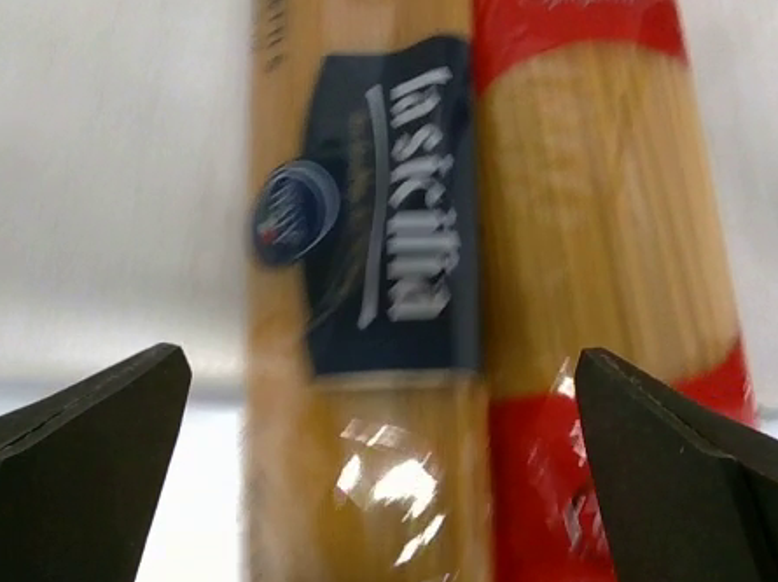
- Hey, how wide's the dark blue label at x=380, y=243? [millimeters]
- ~62 millimeters
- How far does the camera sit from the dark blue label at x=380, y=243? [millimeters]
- ~180 millimeters
